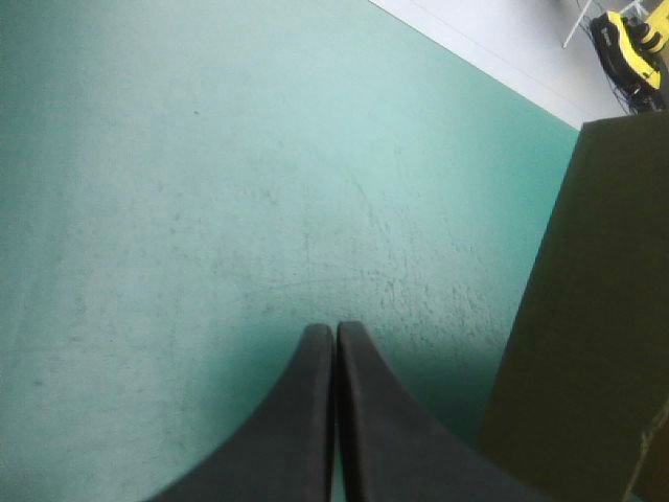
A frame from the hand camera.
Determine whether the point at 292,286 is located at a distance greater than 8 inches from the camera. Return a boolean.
True
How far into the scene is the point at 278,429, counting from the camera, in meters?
0.075 meters.
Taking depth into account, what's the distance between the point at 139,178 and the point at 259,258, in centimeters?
8.3 centimeters.
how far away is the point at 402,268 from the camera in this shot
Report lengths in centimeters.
38.9 centimeters.
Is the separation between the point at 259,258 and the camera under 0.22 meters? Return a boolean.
False
